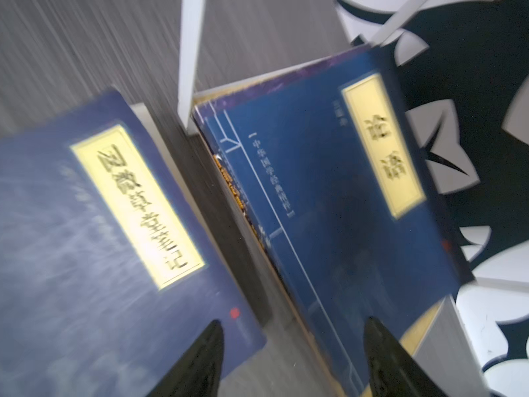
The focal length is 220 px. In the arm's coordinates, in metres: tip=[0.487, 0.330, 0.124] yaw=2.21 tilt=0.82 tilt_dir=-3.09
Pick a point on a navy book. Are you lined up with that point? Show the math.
Navy book: at (311, 139)
Where the gripper would land if lowered straight down: (238, 294)
Offset right in the picture ≈ 0.024 m
Offset up in the picture ≈ 0.092 m
Picture right, in the arm's axes = (cos(yaw), sin(yaw)) = (cos(2.21), sin(2.21)) = (-0.597, 0.803)
Picture up, in the arm's axes = (-sin(yaw), cos(yaw)) = (-0.803, -0.597)
Move = offset right × picture right + offset up × picture up = 0.024 × (-0.597, 0.803) + 0.092 × (-0.803, -0.597) = (-0.088, -0.036) m
New position = tip + move = (0.487, 0.330) + (-0.088, -0.036) = (0.399, 0.294) m
Distance to move = √((-0.088)² + (-0.036)²) = 0.095 m
Lined up (within 0.02 m)? 0.095 ≥ 0.02, so no
